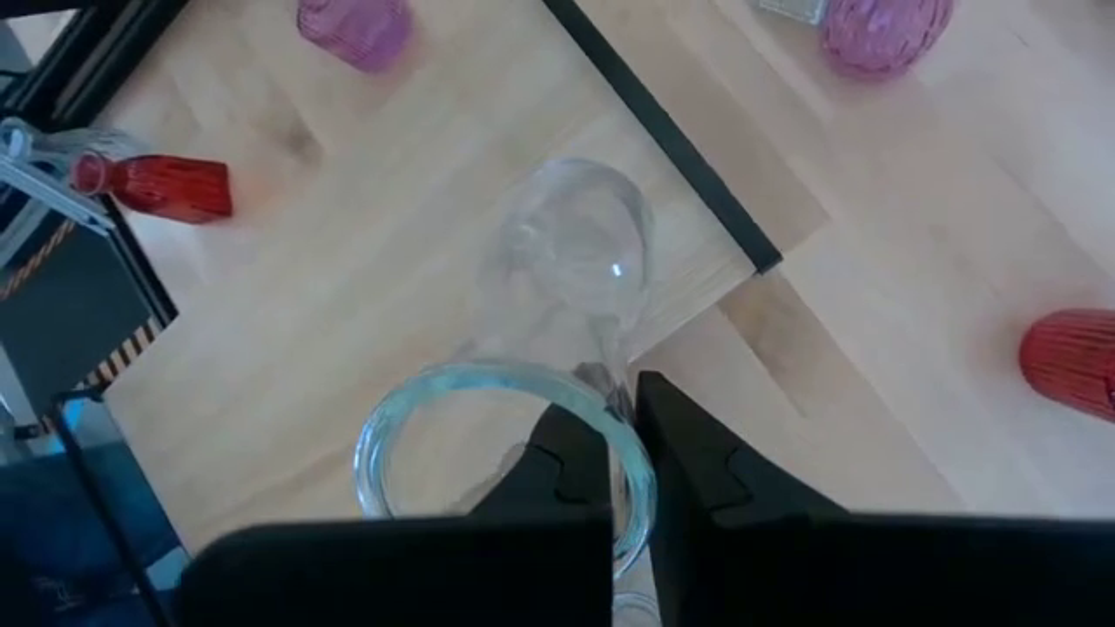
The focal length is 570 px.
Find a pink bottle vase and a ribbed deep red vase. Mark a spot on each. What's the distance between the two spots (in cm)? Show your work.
Pink bottle vase: pixel (358, 26), depth ≈ 43.0 cm
Ribbed deep red vase: pixel (1067, 354), depth ≈ 30.9 cm
Difference across the image ≈ 49.5 cm
Depth difference = 43.0 − 30.9 = 12.1 cm
Straight-line distance = √(difference across the image² + depth difference²) = √(49.5² + 12.1²) = 51.0 cm
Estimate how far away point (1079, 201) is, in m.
0.339
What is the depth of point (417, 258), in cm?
31.8
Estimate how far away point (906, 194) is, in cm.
36.7
